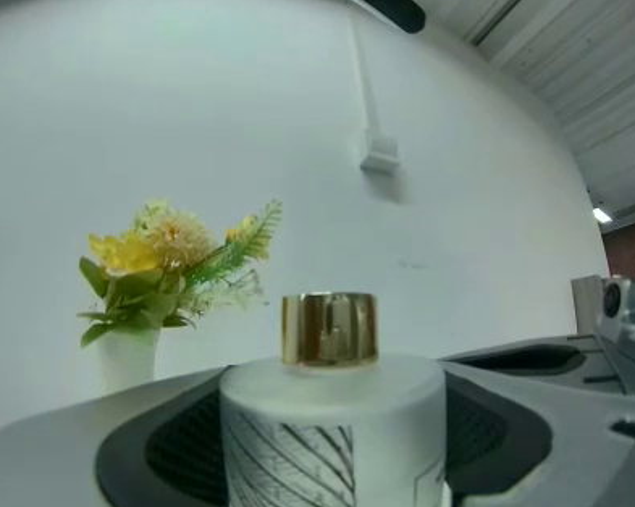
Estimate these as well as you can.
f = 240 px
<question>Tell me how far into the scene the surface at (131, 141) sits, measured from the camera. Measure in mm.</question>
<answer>385 mm</answer>
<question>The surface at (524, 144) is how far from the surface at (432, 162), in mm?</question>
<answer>776 mm</answer>
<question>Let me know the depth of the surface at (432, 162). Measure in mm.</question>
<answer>604 mm</answer>
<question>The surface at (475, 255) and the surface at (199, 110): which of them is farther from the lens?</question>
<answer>the surface at (475, 255)</answer>
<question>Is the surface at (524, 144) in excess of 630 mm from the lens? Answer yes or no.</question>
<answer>yes</answer>
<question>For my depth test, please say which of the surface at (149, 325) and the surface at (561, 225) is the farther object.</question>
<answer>the surface at (561, 225)</answer>
